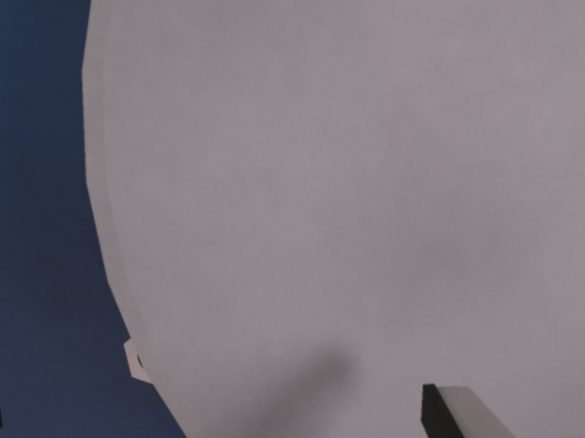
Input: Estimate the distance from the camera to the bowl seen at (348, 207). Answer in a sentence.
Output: The depth of the bowl seen at (348, 207) is 4.5 inches.
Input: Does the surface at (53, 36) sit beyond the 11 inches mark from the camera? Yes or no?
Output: No.
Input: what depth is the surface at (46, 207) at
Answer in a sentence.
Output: The image puts the surface at (46, 207) at a depth of 4.6 inches.
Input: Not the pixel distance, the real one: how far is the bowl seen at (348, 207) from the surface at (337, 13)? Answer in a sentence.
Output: The bowl seen at (348, 207) and the surface at (337, 13) sit about 1.8 inches from each other.
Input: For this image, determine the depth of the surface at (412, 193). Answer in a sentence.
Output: The camera is separated from the surface at (412, 193) by 4.5 inches.
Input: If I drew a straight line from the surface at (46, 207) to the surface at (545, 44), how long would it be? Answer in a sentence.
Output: The Euclidean distance from the surface at (46, 207) to the surface at (545, 44) measures 5.1 inches.
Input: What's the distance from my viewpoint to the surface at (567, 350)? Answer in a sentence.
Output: The surface at (567, 350) has a depth from the camera of 4.7 inches.
